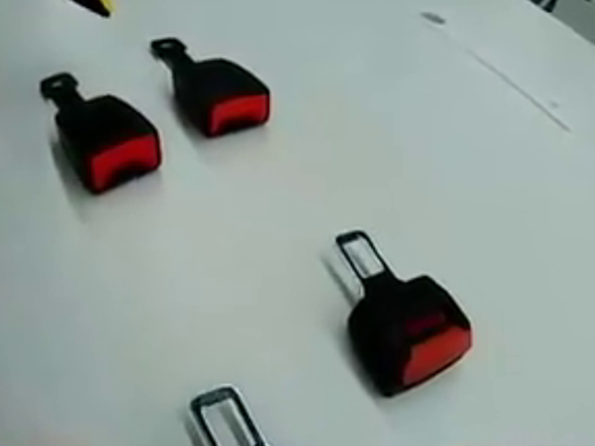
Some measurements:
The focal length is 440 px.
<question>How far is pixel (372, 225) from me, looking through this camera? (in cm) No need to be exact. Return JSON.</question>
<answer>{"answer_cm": 28}</answer>
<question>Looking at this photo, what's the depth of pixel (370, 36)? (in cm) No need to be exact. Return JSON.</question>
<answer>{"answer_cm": 49}</answer>
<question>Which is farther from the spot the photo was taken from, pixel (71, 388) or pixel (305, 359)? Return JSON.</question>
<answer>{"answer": "pixel (305, 359)"}</answer>
